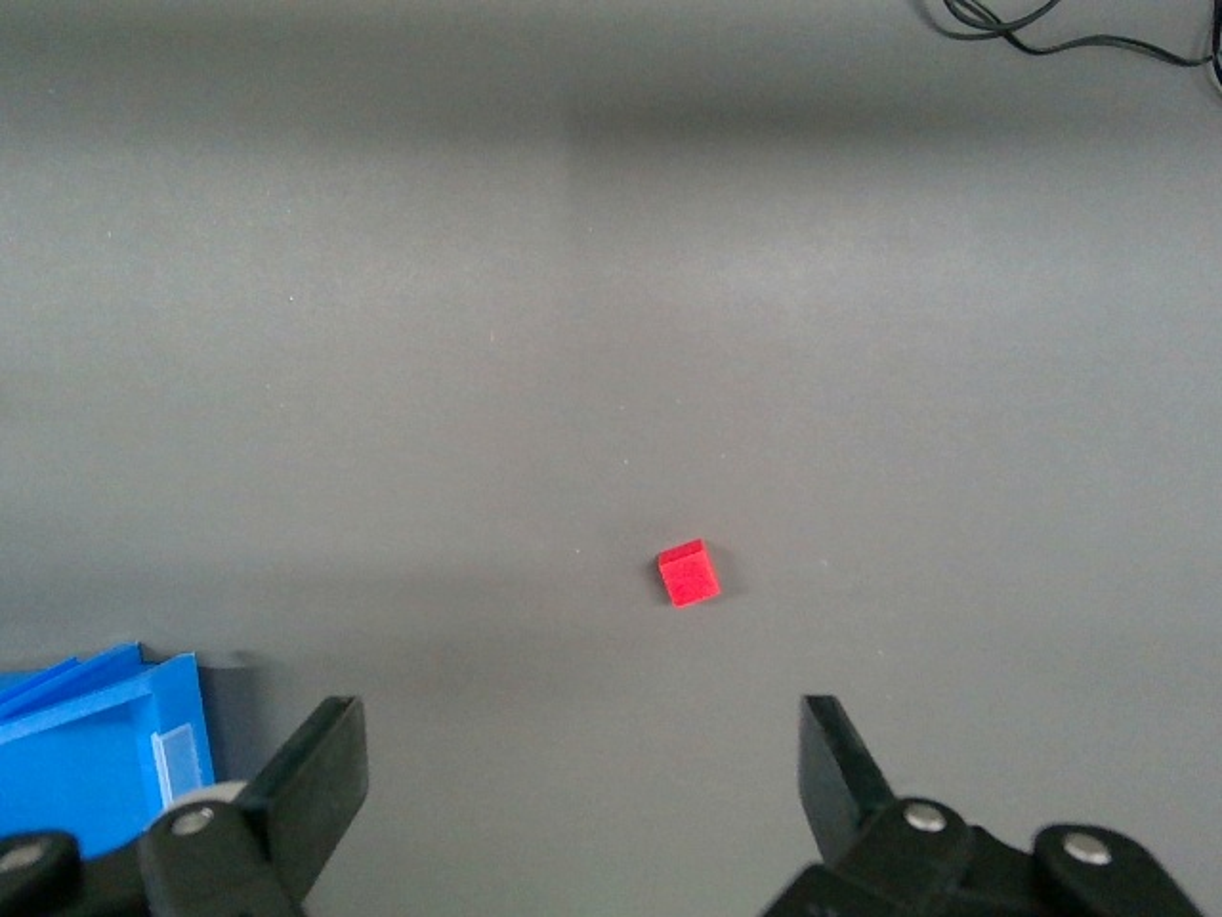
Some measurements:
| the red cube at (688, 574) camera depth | 54.7 cm |
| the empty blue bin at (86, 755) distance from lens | 59.8 cm |
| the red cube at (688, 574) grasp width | 3.9 cm |
